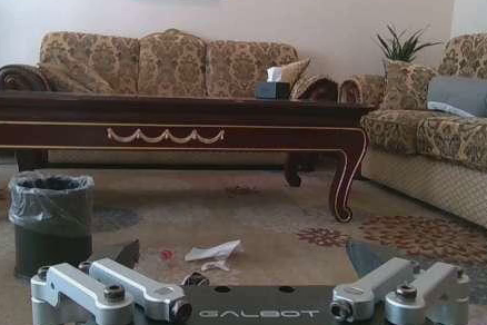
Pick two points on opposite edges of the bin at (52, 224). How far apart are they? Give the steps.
Real span ≈ 20.0 cm
Endpoints: (15, 224), (90, 224)
Span in pixels = 90 - 15 = 75 px
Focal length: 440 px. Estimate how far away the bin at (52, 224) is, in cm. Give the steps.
Depth = focal length × real span / span in pixels = 440 × 20.0 / 75 = 117.3 cm
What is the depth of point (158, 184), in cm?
246.7
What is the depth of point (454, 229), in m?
1.796
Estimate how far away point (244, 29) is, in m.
3.761
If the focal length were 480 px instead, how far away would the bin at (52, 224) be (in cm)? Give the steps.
Depth = focal length × real span / span in pixels = 480 × 20.0 / 75 = 128.0 cm
